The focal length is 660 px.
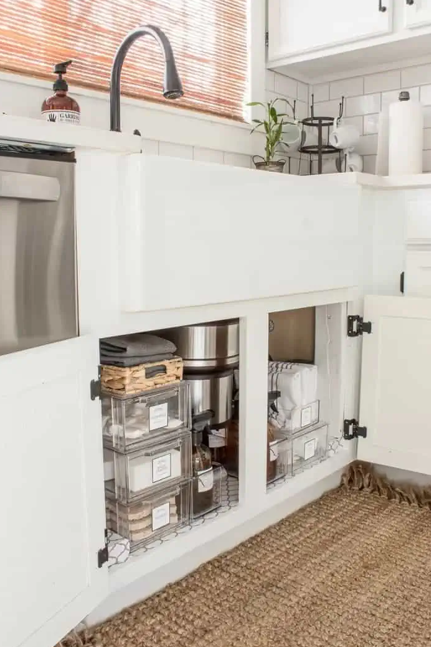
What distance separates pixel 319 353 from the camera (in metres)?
2.45

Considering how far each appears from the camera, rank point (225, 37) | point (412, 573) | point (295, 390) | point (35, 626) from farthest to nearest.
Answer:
1. point (225, 37)
2. point (295, 390)
3. point (412, 573)
4. point (35, 626)

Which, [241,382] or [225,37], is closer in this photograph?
[241,382]

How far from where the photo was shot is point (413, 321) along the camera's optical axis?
2.27m

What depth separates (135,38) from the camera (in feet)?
5.22

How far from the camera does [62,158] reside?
4.44 ft

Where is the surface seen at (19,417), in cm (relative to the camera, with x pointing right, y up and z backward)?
(-35, -17, -118)

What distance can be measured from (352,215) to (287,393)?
2.15 ft

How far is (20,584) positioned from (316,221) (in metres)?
1.37

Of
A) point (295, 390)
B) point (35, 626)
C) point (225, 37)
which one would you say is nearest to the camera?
point (35, 626)

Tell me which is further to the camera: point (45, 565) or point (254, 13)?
point (254, 13)

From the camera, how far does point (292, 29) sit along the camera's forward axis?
8.65 feet

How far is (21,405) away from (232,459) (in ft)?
3.40

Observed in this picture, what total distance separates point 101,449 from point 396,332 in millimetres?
1261

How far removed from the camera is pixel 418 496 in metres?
2.39

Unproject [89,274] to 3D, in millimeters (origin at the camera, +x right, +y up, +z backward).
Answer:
(-272, 106, -1433)

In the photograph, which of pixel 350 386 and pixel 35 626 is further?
pixel 350 386

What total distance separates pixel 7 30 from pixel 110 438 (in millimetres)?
1183

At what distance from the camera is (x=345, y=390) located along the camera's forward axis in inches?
94.6

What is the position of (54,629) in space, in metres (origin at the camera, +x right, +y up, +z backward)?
(-0.32, -0.60, -1.30)

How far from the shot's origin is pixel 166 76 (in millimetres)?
1522

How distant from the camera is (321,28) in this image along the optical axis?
2.54 metres

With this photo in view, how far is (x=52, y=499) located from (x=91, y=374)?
0.27 m
